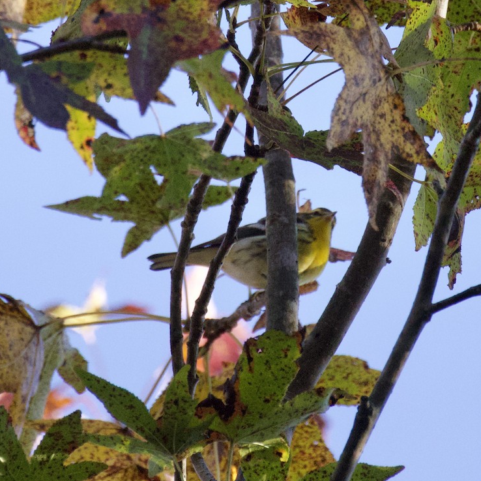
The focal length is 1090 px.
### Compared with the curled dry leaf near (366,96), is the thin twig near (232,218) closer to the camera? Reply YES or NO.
NO

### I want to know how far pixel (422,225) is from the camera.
Pixel (422,225) sits about 77.4 centimeters away.

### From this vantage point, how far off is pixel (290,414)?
60.6 centimeters, roughly.

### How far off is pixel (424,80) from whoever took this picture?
Somewhere near 66.9 centimeters.

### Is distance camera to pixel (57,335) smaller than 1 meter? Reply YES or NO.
YES

